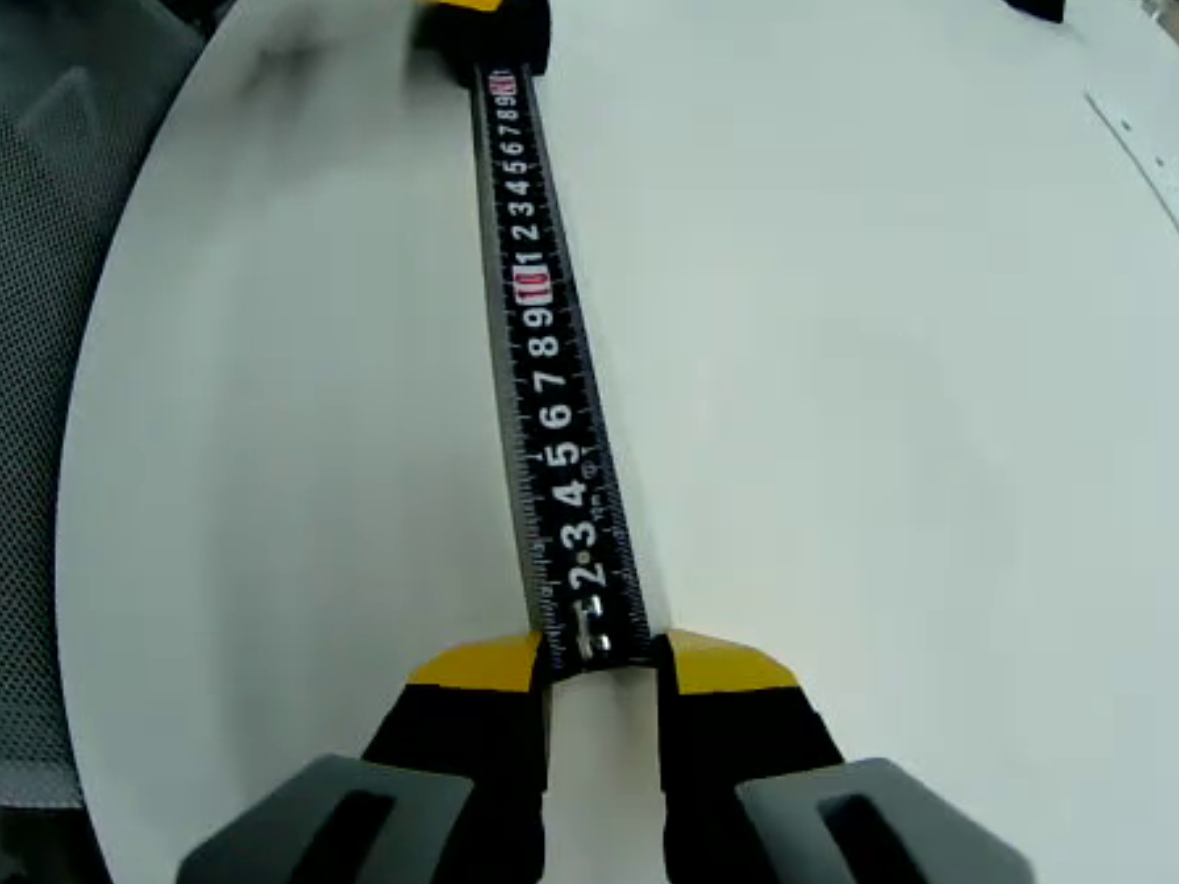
the tape measure at (561, 477) - width:
2.4 cm
the tape measure at (561, 477) z distance from camera:
13.3 cm
